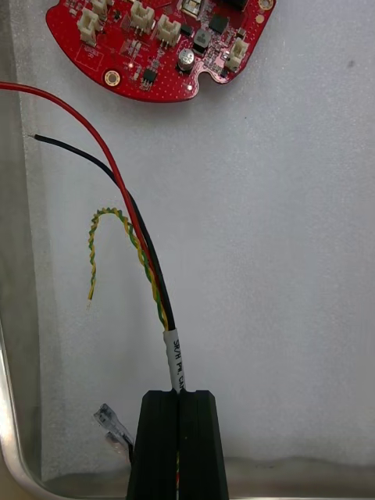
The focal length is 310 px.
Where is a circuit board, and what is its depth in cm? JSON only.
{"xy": [120, 48], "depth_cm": 12.0}
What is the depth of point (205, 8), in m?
0.12
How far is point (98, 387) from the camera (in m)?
0.17
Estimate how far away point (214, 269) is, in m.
0.16
